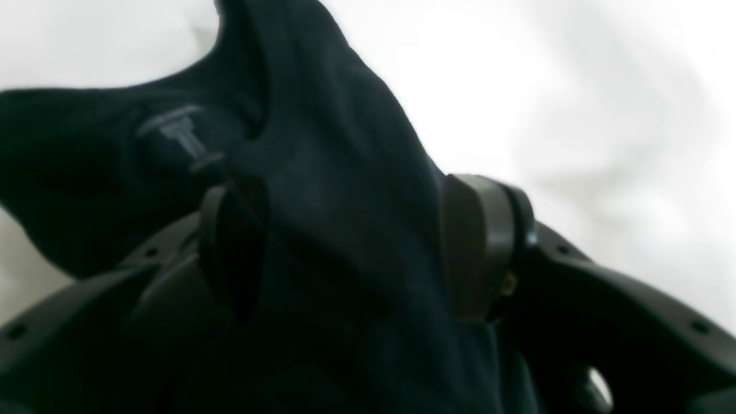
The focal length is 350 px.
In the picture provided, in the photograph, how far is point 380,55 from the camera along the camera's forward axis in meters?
0.20

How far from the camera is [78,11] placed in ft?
0.64

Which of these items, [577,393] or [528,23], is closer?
[577,393]

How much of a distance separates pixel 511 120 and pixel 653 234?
95 mm

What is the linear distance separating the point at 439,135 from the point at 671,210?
0.13m

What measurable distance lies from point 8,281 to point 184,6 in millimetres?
172

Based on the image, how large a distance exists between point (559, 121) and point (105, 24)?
0.854ft

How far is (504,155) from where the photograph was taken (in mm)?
187

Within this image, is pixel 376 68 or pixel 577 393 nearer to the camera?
pixel 577 393

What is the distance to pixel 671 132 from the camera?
7.61 inches

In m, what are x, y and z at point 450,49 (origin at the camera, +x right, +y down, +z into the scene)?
(0.047, -0.090, 0.200)

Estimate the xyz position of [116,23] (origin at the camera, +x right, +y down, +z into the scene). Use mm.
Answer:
(-142, -104, 194)

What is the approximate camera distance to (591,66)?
0.20 meters

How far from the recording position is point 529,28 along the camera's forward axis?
0.20 metres

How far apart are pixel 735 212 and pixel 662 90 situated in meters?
0.08

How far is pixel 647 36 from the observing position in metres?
0.20

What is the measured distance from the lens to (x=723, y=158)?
0.624ft

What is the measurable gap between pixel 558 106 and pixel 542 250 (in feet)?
0.50

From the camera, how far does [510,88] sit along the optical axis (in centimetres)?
19.6

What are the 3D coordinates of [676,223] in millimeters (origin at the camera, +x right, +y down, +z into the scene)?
(164, 9, 183)
